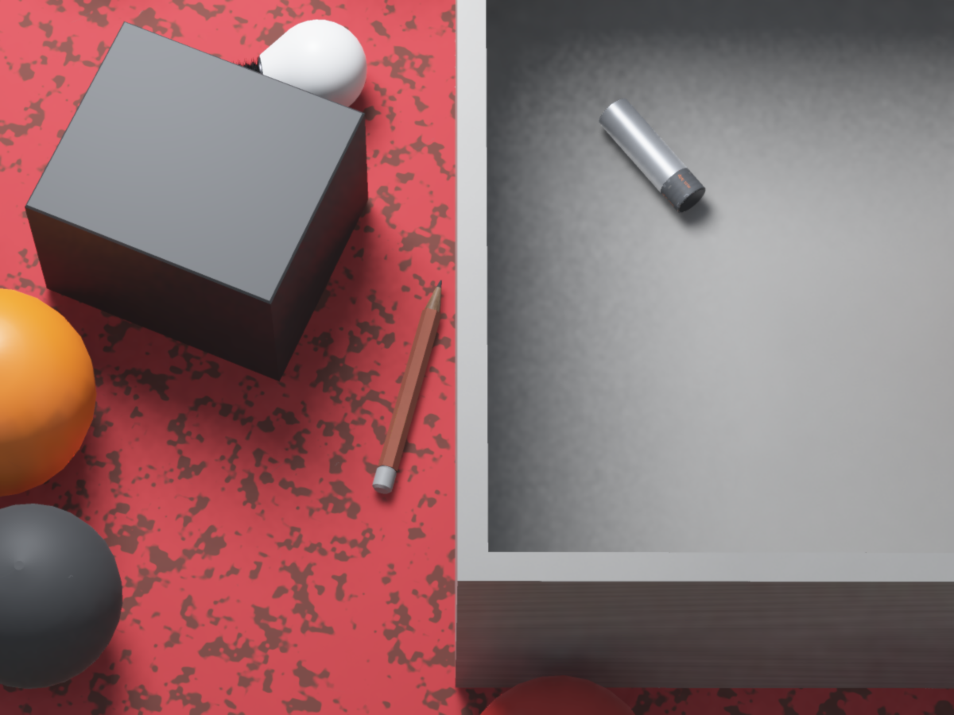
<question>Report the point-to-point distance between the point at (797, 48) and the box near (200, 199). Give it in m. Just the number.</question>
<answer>0.264</answer>
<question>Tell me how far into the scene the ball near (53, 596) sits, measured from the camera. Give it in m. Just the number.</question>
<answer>1.115</answer>
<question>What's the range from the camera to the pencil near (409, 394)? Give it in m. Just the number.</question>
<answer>1.207</answer>
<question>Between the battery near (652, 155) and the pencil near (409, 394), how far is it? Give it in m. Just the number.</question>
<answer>0.136</answer>
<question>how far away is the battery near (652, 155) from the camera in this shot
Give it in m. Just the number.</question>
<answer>1.238</answer>
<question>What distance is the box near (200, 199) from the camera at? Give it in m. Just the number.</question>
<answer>1.164</answer>
